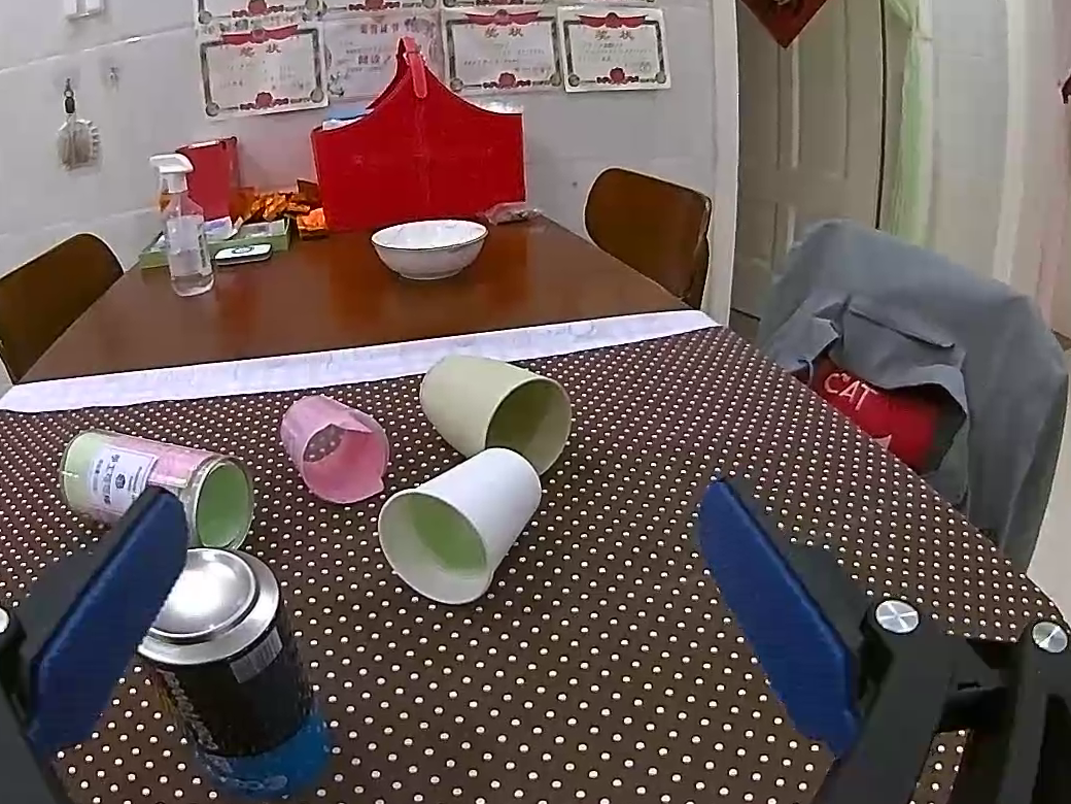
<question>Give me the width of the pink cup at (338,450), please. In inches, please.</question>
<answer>Roughly 2.6 in.</answer>
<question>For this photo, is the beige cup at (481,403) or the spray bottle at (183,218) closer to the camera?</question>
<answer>The beige cup.</answer>
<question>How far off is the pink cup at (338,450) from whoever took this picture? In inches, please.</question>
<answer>Roughly 17.4 in.</answer>
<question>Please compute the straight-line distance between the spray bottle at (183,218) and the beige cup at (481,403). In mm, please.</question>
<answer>Roughly 660 mm.</answer>
